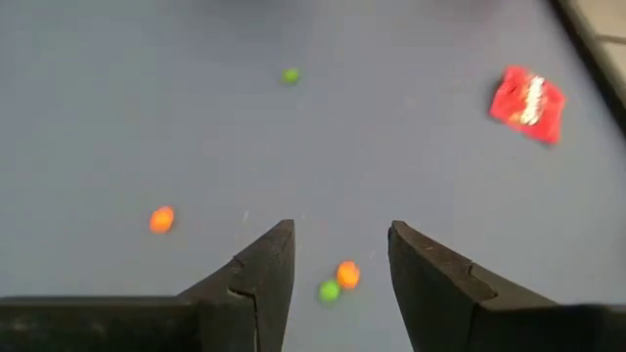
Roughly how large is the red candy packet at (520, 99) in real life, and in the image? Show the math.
Real size ≈ 7.4 cm
Opposite edges: (498, 89), (560, 118)
Apparent size = √((560 - 498)² + (118 - 89)²) = 68 px
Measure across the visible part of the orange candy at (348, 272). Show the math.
Real size ≈ 1.9 cm
Opposite edges: (348, 261), (348, 288)
Apparent size = 288 - 261 = 27 px
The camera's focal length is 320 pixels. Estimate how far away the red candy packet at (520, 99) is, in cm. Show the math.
Depth = focal length · real size / apparent size = 320 · 7.4 / 68 = 34.8 cm
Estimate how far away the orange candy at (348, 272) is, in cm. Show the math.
Depth = focal length · real size / apparent size = 320 · 1.9 / 27 = 22.5 cm
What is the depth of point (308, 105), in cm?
28.7
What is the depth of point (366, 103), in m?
0.301
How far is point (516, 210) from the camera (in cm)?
28.1
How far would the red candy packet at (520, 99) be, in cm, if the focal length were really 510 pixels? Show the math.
Depth = focal length · real size / apparent size = 510 · 7.4 / 68 = 55.5 cm
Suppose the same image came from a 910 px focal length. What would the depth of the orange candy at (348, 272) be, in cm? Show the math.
Depth = focal length · real size / apparent size = 910 · 1.9 / 27 = 64.0 cm
